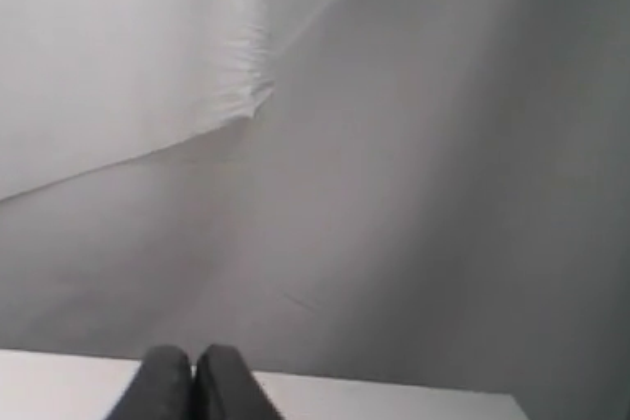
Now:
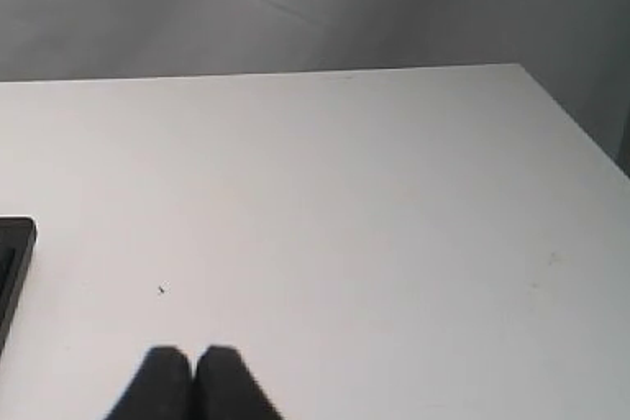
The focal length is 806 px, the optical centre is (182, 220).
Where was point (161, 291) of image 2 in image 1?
out of view
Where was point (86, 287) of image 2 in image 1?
out of view
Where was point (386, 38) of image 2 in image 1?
[391, 340]
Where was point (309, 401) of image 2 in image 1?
out of view
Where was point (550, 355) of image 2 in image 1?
out of view
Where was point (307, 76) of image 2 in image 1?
[316, 382]
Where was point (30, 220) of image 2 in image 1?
out of view
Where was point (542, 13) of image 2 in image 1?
[536, 336]
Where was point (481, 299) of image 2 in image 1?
out of view
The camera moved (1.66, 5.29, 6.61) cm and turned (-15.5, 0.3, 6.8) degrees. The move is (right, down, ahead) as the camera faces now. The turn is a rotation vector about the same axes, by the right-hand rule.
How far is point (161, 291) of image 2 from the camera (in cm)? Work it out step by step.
In image 1: out of view, so can't triangulate
Estimated depth ≈ 43.5 cm
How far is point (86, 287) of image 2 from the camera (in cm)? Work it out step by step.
In image 1: out of view, so can't triangulate
Estimated depth ≈ 43.8 cm
